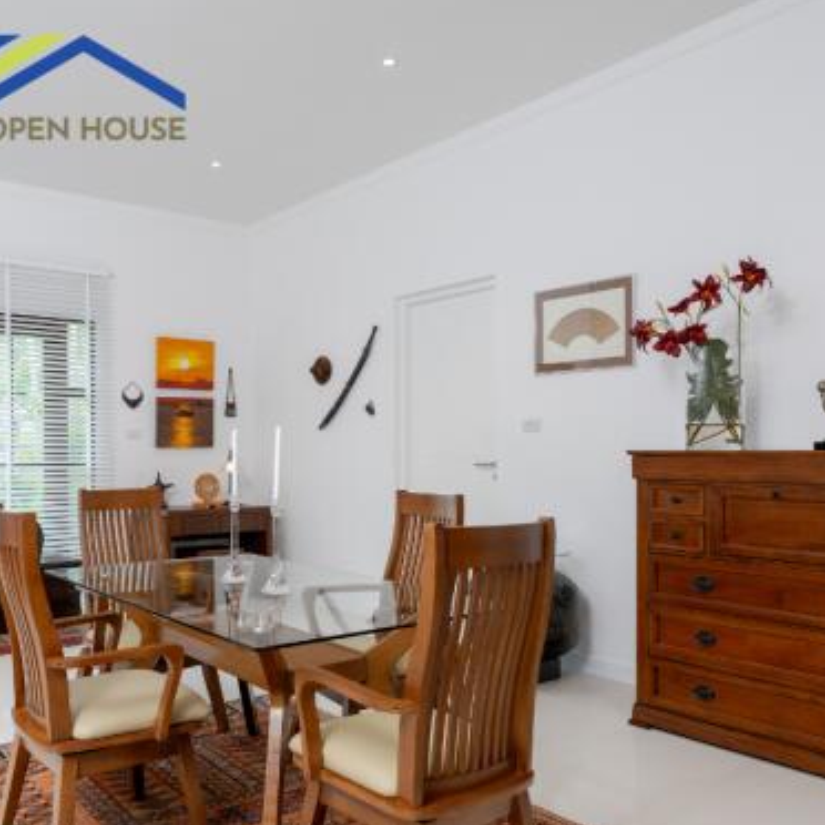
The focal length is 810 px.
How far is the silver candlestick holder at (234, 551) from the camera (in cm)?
301.6
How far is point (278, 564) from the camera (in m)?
2.854
